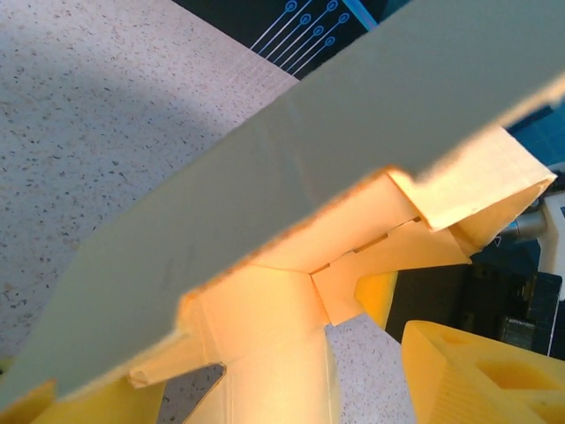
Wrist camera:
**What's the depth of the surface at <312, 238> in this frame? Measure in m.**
0.192 metres

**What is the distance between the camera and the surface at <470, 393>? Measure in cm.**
6.0 centimetres

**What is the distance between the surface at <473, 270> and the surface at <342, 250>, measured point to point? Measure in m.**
0.078 metres

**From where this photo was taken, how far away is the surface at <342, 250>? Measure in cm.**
23.1 centimetres

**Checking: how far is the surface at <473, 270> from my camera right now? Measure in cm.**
18.4 centimetres

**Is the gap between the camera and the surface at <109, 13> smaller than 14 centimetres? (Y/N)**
N

